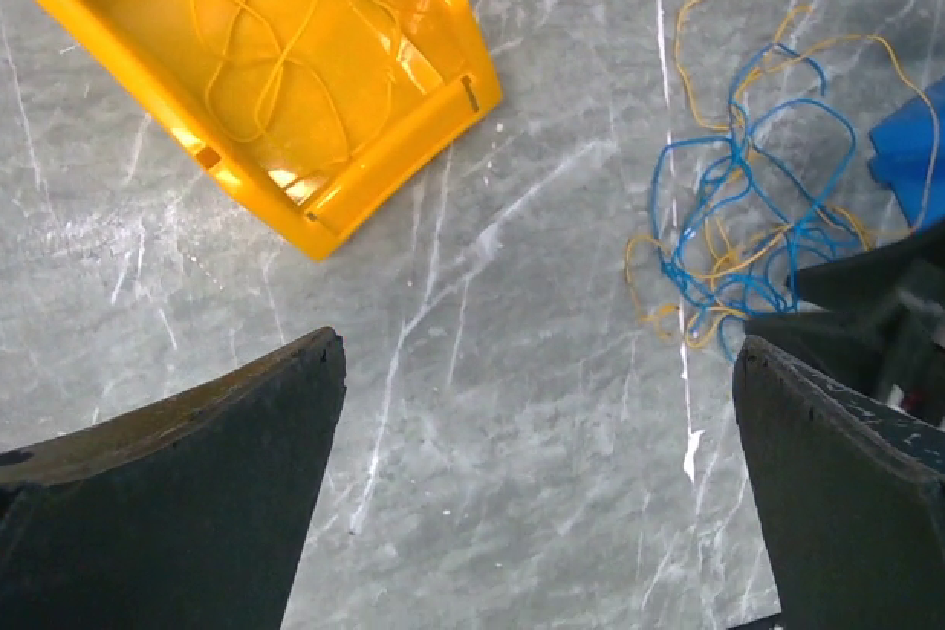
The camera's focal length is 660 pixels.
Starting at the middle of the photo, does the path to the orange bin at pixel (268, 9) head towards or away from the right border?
away from
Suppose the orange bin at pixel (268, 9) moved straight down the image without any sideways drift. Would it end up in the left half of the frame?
yes
